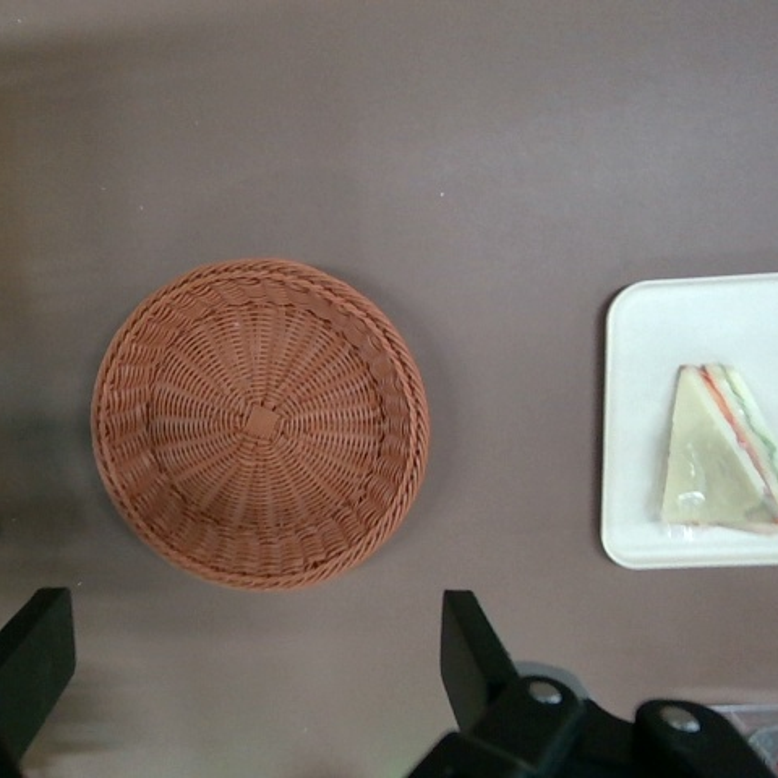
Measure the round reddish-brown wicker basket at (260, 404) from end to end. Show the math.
Real size ≈ 29.0 cm
Endpoints: (93, 424), (428, 424)
Size in the image = 428 − 93 = 335 px
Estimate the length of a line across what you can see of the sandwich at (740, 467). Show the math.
Real size ≈ 13.0 cm
Endpoints: (735, 527), (747, 388)
Size in the image = √((747 − 735)² + (527 − 388)²) = 140 px
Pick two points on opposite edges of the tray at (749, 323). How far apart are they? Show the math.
Real size ≈ 26.6 cm
Endpoints: (712, 277), (712, 564)
Size in the image = 564 − 277 = 287 px
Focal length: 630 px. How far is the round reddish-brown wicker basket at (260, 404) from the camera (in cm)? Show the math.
Distance from the camera = focal length × real size ÷ size in the image = 630 × 29.0 ÷ 335 = 54.5 cm
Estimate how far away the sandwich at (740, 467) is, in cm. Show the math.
Distance from the camera = focal length × real size ÷ size in the image = 630 × 13.0 ÷ 140 = 58.5 cm
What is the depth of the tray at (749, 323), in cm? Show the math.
Distance from the camera = focal length × real size ÷ size in the image = 630 × 26.6 ÷ 287 = 58.4 cm
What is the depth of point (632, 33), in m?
0.512
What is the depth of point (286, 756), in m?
0.662
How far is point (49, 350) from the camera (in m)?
0.597
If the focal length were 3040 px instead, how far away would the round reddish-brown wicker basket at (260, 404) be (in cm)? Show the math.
Distance from the camera = focal length × real size ÷ size in the image = 3040 × 29.0 ÷ 335 = 263.2 cm
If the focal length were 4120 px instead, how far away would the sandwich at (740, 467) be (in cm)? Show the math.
Distance from the camera = focal length × real size ÷ size in the image = 4120 × 13.0 ÷ 140 = 382.6 cm
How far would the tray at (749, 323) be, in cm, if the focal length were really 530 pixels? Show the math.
Distance from the camera = focal length × real size ÷ size in the image = 530 × 26.6 ÷ 287 = 49.1 cm
